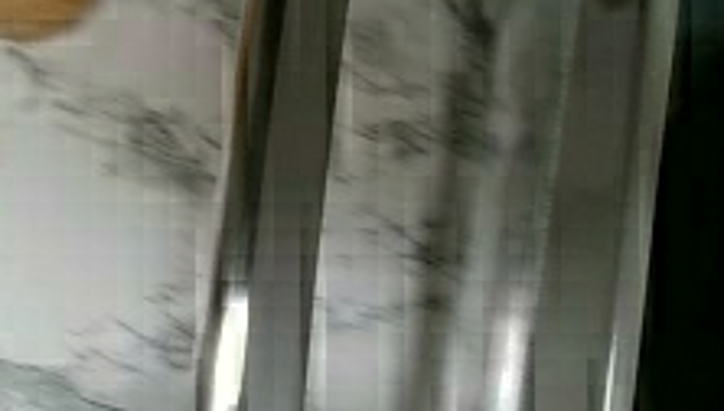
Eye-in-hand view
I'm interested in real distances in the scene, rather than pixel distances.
**Between pixel (102, 8) and pixel (474, 409), how far is it?**
18.5 cm

**Depth of pixel (102, 8) from the viewer?**
31.3 cm

**What's the 3D distance pixel (461, 285) to pixel (448, 102)?**
6.5 cm

**Please tell me the depth of pixel (132, 30) as seen from the camera.**
31.7 cm

